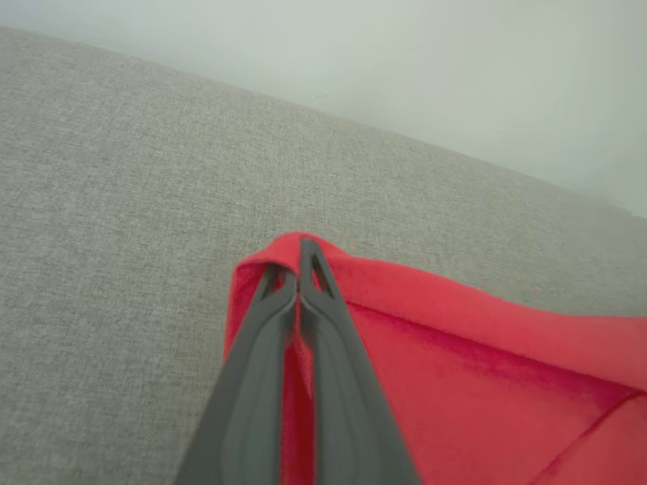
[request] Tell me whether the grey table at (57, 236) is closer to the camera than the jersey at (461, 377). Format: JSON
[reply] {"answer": true}
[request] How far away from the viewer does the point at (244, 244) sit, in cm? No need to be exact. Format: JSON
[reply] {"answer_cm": 15}
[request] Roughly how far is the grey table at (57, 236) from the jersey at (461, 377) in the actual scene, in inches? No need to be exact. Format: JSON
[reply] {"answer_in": 7}
